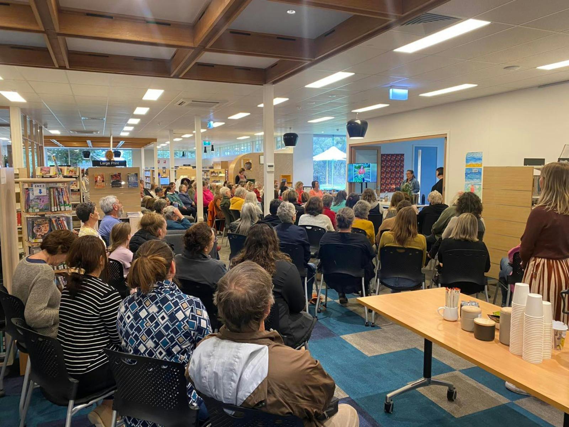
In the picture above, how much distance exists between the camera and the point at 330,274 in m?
4.35

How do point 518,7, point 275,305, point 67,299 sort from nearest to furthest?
point 67,299
point 275,305
point 518,7

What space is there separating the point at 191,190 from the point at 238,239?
6.61m

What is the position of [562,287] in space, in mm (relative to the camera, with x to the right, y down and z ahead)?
(1857, 495, 2688)

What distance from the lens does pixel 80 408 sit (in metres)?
2.06

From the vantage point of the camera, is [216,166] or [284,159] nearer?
[284,159]

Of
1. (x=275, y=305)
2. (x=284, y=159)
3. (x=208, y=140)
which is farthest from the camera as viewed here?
(x=208, y=140)

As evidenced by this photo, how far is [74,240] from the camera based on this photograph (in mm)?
2621

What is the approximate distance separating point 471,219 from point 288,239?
190cm

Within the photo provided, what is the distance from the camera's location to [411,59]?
526cm

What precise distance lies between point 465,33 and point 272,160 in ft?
11.8

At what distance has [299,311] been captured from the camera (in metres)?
2.80

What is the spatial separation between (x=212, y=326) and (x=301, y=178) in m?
14.9

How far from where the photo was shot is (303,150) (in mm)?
17562

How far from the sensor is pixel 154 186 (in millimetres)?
10781

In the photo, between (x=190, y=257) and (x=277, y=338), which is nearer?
(x=277, y=338)

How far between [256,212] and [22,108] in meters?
7.26

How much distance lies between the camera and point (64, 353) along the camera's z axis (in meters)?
2.15

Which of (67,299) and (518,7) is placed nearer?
(67,299)

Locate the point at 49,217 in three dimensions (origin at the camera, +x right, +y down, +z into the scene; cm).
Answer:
(-240, 4, 413)

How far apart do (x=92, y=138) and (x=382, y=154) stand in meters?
12.7

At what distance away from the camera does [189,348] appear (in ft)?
6.26

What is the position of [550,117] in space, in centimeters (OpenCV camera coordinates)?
(453, -163, 686)
